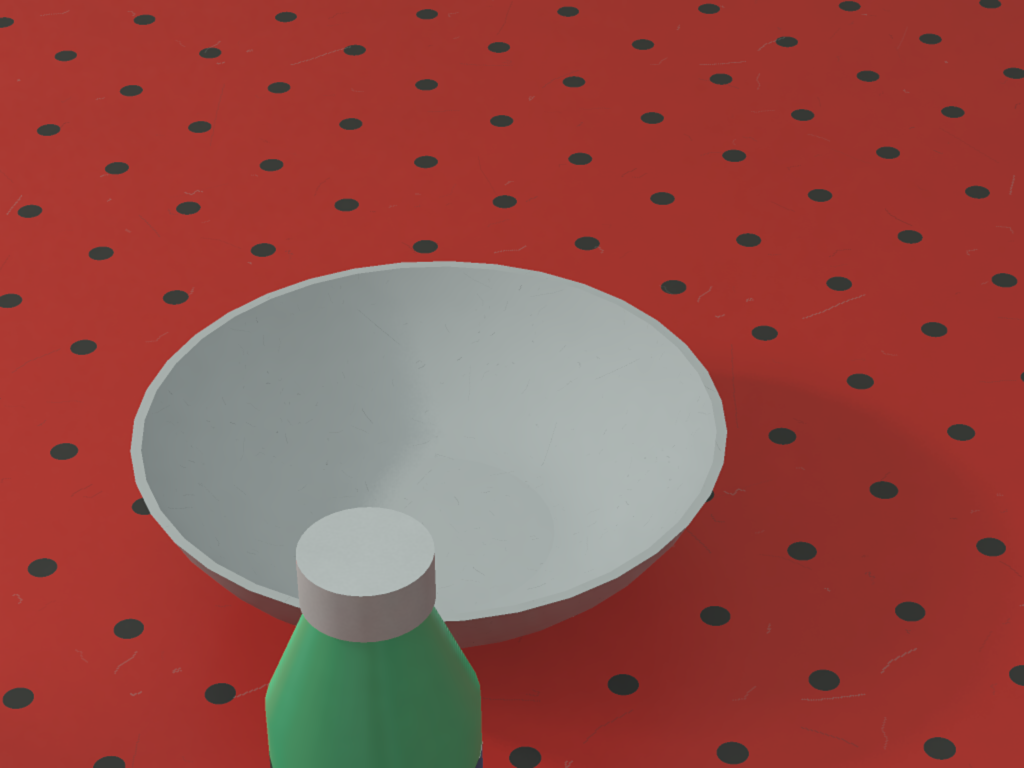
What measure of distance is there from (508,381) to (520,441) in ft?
0.07

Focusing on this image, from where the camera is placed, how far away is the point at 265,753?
725 mm

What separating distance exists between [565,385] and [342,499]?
0.08 m

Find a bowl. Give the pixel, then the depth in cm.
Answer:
(437, 431), 83.2 cm

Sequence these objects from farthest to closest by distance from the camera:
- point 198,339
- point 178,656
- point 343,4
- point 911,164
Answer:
point 343,4
point 911,164
point 198,339
point 178,656

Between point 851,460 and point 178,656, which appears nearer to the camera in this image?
point 178,656

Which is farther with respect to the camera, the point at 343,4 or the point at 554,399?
the point at 343,4

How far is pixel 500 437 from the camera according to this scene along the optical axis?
82.9 cm

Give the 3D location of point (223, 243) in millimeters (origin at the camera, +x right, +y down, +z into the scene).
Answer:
(-101, -49, 930)

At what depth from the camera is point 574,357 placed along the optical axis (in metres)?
0.83

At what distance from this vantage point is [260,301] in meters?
0.82

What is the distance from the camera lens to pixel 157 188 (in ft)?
3.15

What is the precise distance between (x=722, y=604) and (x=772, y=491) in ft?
0.18

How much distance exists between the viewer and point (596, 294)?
824 mm

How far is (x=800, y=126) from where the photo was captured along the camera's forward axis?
3.249 ft

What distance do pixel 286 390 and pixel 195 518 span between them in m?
0.07

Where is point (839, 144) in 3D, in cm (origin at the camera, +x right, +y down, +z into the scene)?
(12.1, -8.8, 98.0)

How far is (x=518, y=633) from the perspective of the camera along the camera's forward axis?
72.3 centimetres
